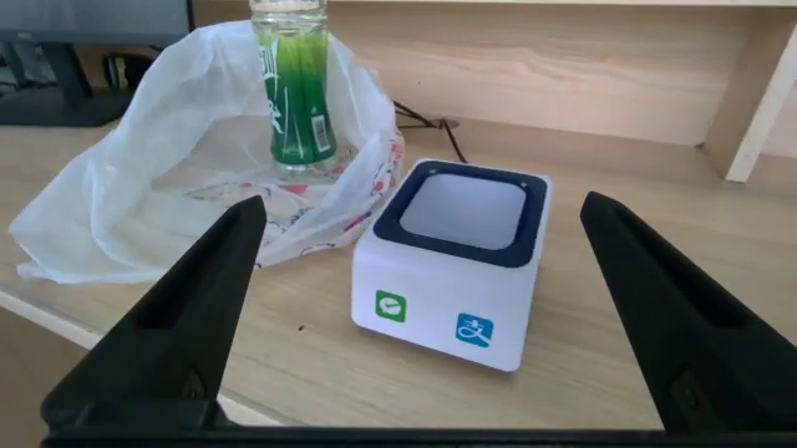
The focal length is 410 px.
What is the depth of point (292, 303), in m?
0.27
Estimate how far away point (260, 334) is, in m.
0.25
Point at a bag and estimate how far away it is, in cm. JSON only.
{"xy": [112, 213], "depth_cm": 30.7}
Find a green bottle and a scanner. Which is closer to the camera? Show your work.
Green bottle: pixel (297, 106), depth ≈ 40.5 cm
Scanner: pixel (455, 280), depth ≈ 20.9 cm
Compare the depths: 20.9 < 40.5
Closer to the camera: scanner
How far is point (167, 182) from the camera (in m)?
0.41
